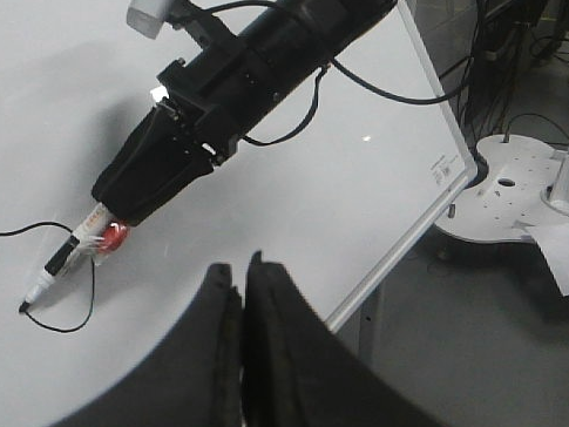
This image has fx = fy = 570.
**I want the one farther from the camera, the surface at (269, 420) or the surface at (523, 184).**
surface at (523, 184)

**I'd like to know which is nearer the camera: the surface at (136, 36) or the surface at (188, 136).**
surface at (188, 136)

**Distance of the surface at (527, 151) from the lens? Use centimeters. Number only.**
214.4

